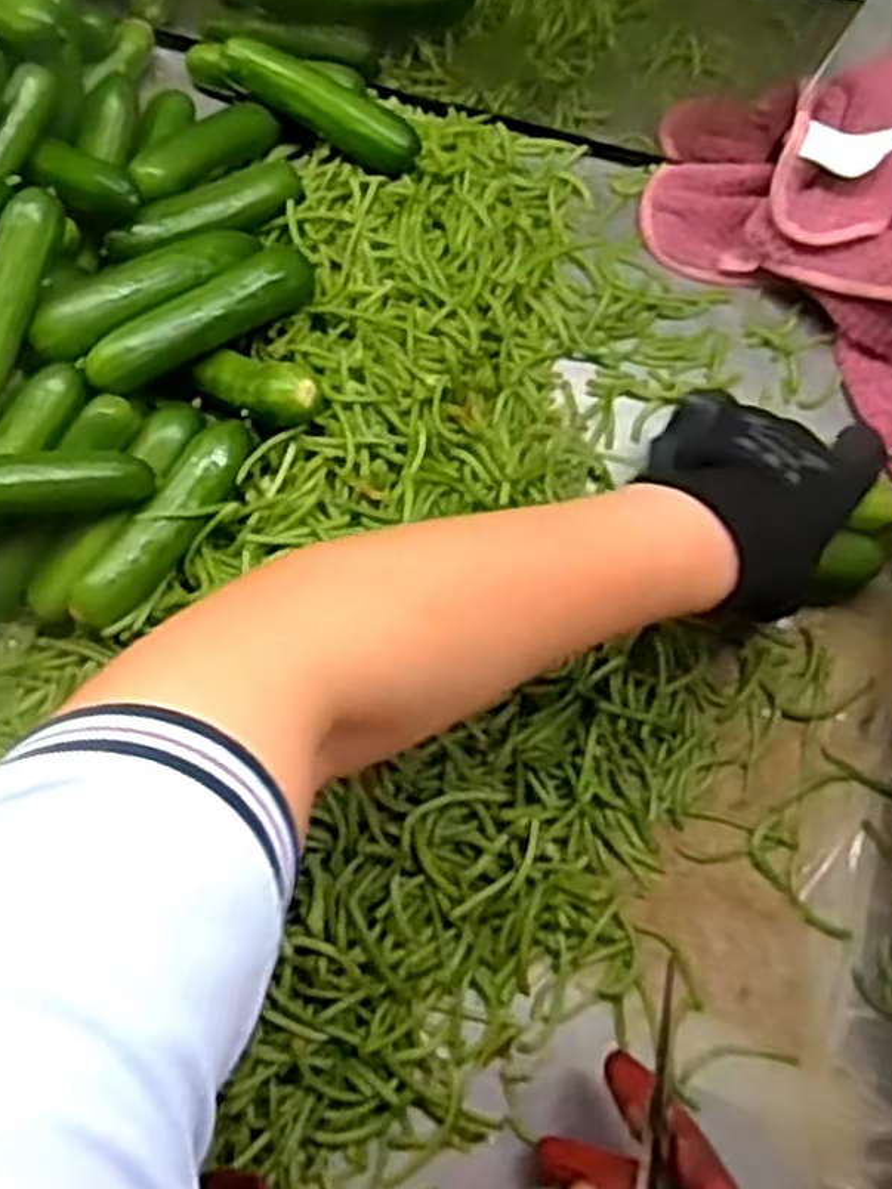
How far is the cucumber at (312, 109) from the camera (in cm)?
59.5
